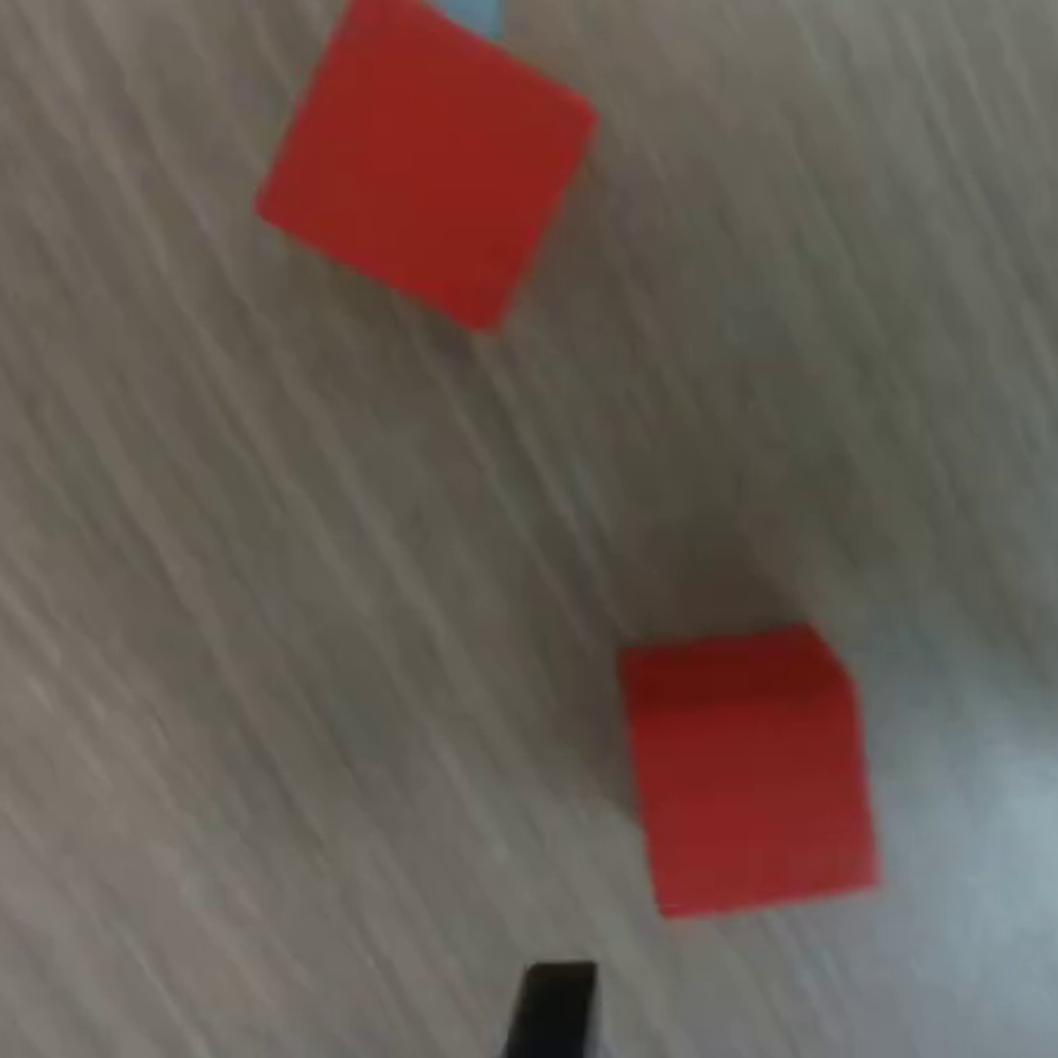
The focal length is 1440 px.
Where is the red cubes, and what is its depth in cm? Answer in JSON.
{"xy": [423, 149], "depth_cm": 14.1}
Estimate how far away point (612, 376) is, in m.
0.17
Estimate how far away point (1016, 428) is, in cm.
18.2
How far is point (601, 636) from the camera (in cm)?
18.1
